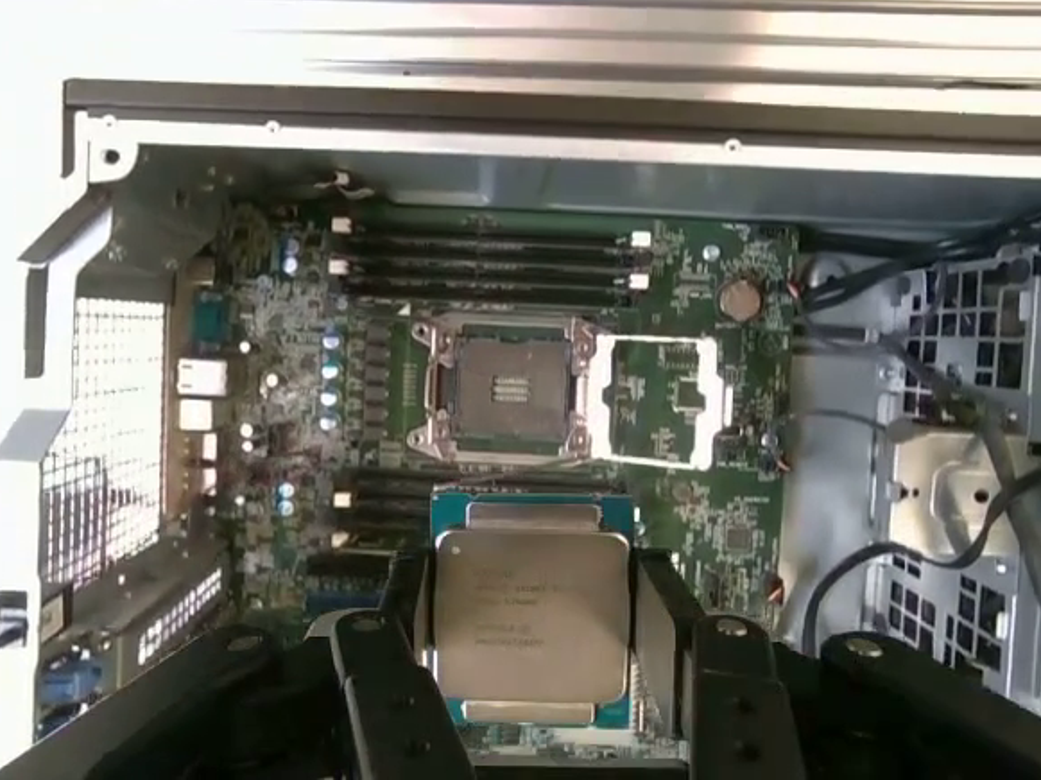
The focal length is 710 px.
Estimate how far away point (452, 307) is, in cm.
36.4
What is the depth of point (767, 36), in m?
0.213
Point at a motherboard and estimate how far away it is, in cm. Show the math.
Position in the image: (432, 348)
Edge pixels: (236, 408), (788, 391)
Apparent size = √((788 − 236)² + (408 − 391)²) = 552 px
True size ≈ 28.5 cm
Distance from the camera = focal length × true size / apparent size = 710 × 28.5 / 552 = 36.7 cm
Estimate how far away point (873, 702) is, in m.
0.102
